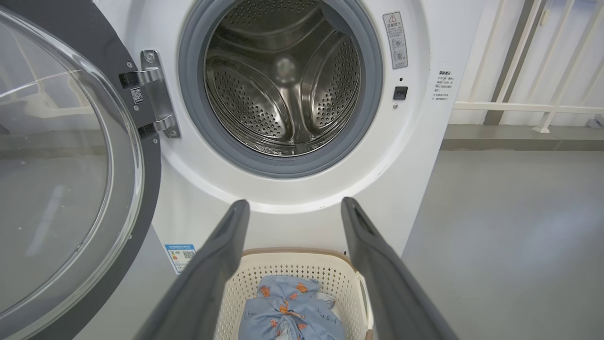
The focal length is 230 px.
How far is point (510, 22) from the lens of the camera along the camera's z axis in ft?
3.654

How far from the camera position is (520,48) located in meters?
1.146

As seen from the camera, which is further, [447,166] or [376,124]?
[447,166]

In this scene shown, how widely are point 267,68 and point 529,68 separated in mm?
1444

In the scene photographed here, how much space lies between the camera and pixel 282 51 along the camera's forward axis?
0.624 meters

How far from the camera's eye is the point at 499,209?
837 millimetres

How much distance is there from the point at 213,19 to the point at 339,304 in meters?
0.586

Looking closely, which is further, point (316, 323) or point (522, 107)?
point (522, 107)

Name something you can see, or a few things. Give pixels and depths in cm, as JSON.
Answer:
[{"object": "cream basket", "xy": [293, 268], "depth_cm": 53.2}, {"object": "light blue printed clothes", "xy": [288, 312], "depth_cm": 44.7}, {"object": "white washing machine", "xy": [415, 156], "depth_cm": 44.5}]

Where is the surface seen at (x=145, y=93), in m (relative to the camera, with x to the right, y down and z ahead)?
(-0.223, -0.102, 0.331)

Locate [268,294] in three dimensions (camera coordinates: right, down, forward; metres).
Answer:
(-0.073, 0.285, 0.513)

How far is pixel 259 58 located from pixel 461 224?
822 millimetres

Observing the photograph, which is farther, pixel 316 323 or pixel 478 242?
pixel 478 242

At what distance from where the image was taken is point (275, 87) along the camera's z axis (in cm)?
68.4

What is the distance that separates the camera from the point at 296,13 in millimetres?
563

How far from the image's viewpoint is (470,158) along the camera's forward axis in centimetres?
121.0

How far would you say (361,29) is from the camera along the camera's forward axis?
33.9 cm

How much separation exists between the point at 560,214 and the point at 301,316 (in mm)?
1016
